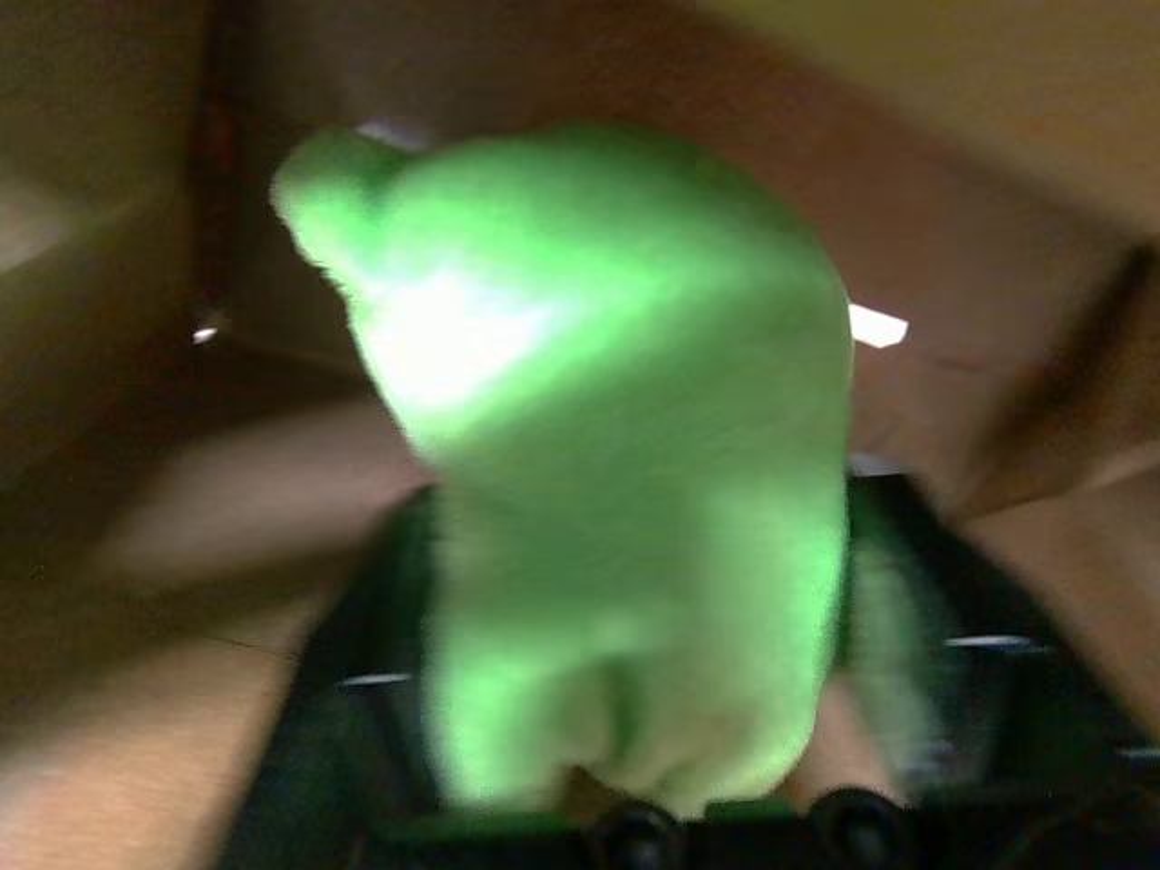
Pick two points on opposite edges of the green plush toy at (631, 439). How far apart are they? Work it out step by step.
Physical size: about 4.8 cm
Opposite edges: (437, 495), (850, 378)
Apparent size = sqrt((850 - 437)^2 + (495 - 378)^2) = 429 px
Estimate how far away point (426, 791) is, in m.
0.07
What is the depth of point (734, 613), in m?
0.07
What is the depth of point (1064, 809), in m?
0.06
